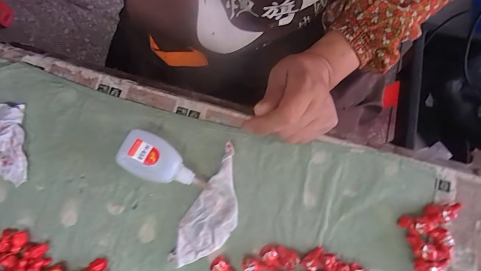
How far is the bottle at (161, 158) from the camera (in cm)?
31.2
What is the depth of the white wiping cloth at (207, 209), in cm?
31.2
